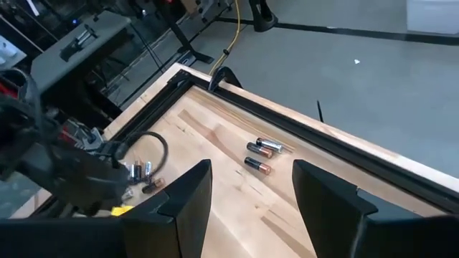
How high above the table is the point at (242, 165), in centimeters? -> It's 0.0 cm up.
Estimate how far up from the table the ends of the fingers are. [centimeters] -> The tips are 23.8 cm up.
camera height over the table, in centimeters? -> It's 32.9 cm up.
